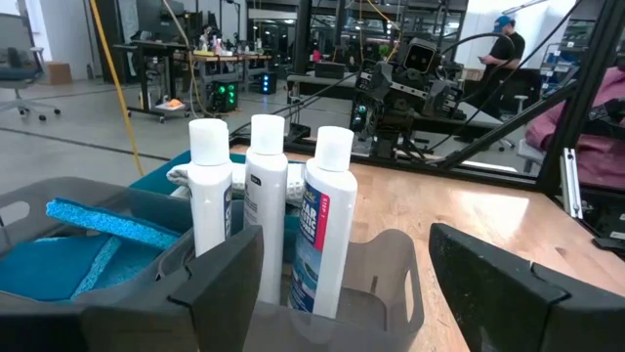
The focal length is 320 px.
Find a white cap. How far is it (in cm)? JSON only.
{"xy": [335, 137], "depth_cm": 22.8}
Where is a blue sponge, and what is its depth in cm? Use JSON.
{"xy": [96, 219], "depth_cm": 26.8}
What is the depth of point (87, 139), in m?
3.157
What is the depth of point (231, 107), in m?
4.905
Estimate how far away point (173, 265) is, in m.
0.251
